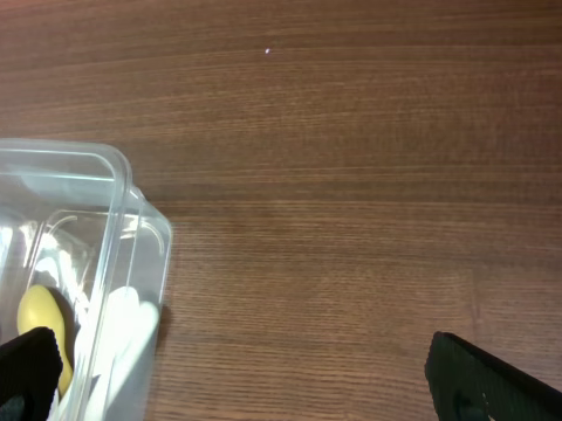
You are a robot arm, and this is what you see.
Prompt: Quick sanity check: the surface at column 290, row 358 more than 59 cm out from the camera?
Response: No

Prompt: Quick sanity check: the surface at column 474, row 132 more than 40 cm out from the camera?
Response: No

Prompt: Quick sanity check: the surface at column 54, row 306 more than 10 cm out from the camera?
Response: Yes

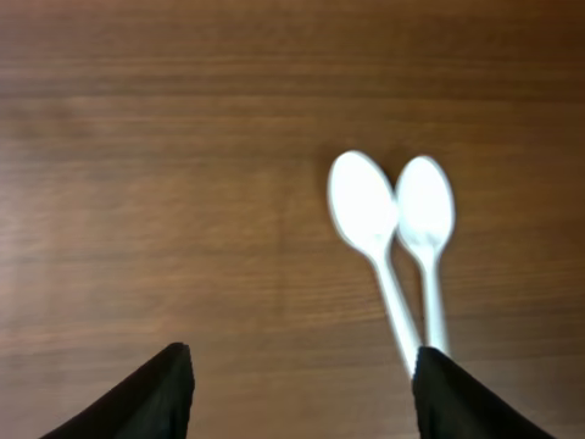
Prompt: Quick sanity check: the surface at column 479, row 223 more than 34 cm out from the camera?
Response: No

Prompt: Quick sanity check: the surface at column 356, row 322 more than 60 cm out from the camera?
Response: No

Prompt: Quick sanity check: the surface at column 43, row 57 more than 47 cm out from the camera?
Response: No

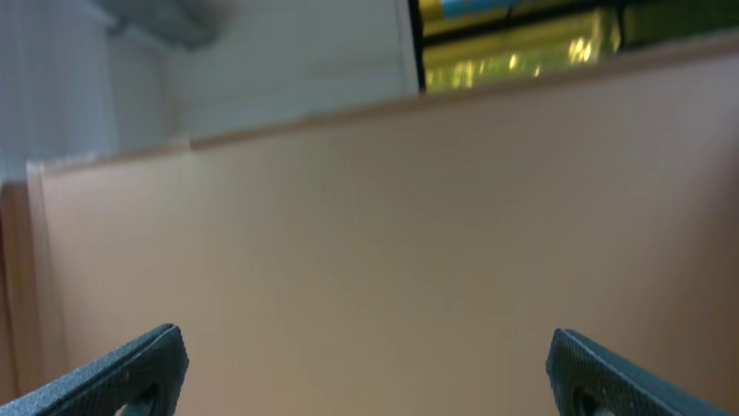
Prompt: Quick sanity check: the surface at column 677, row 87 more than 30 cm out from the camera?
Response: Yes

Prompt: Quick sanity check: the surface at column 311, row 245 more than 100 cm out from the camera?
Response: No

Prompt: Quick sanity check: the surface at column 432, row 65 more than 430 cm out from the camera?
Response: No

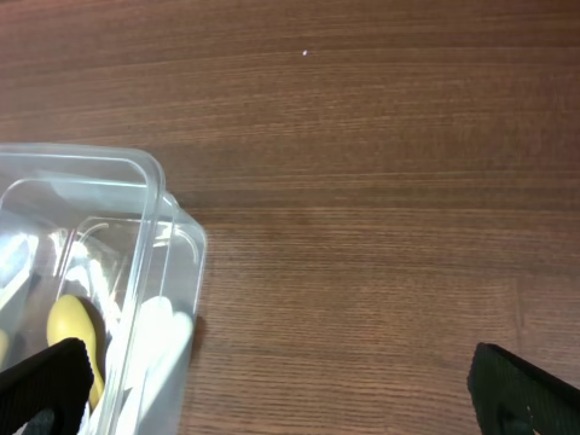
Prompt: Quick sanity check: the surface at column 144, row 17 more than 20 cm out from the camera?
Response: Yes

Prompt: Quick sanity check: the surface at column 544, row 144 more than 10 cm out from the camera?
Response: Yes

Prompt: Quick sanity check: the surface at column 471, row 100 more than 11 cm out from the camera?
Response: Yes

